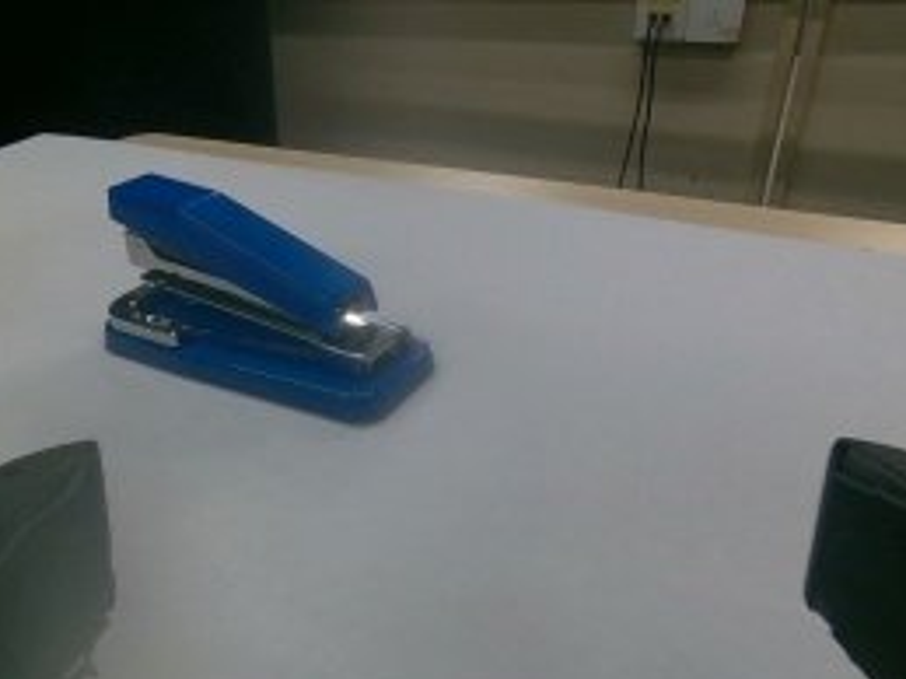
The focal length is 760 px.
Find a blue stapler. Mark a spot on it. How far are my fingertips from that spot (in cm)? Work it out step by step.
Where the fingertips would meet: pixel (450, 463), depth ≈ 11.2 cm
Blue stapler: pixel (250, 316), depth ≈ 27.8 cm
Forward = object depth − fingertip depth = 27.8 − 11.2 = 16.6 cm
Right of the fingertips ≈ -6.0 cm
Down from the fingertips ≈ -4.4 cm
Total distance = √(forward² + right² + down²) = √(16.6² + (-6.0)² + (-4.4)²) = 18.2 cm
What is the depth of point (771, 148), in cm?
132.3
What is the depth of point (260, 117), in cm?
135.9
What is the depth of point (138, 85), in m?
1.101
